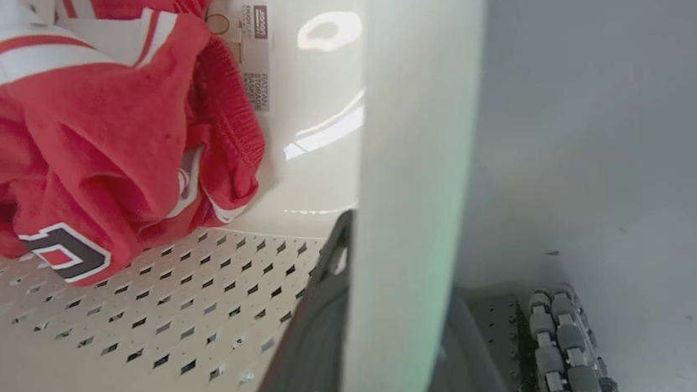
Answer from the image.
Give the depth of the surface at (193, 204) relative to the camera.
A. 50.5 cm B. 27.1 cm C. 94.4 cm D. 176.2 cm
B
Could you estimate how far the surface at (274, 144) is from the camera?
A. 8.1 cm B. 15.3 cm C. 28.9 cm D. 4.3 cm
C
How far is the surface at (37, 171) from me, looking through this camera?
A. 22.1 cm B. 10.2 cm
A
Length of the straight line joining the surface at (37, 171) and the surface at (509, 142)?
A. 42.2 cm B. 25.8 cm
B
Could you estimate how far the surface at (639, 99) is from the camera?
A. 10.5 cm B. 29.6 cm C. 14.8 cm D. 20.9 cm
D
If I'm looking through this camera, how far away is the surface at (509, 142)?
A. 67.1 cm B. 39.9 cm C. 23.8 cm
C
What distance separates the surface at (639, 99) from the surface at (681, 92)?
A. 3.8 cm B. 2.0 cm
B
